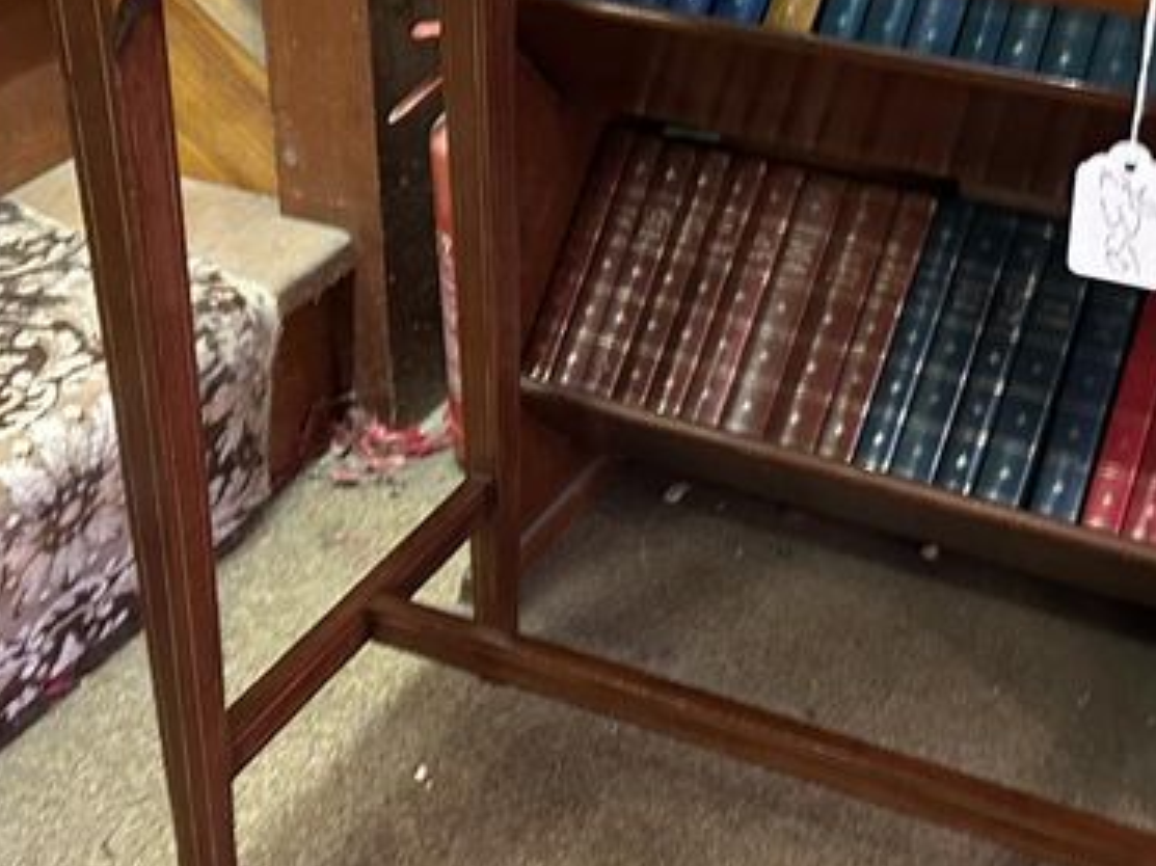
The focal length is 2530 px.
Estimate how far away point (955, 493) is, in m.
1.380
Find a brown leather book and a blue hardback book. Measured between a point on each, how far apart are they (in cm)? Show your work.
Brown leather book: pixel (789, 306), depth ≈ 143.9 cm
Blue hardback book: pixel (911, 337), depth ≈ 141.4 cm
Difference across the image ≈ 6.9 cm
Depth difference = 143.9 - 141.4 = 2.5 cm
Straight-line distance = √(difference across the image² + depth difference²) = √(6.9² + 2.5²) = 7.3 cm
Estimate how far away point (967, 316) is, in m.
1.408
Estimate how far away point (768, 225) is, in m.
1.455
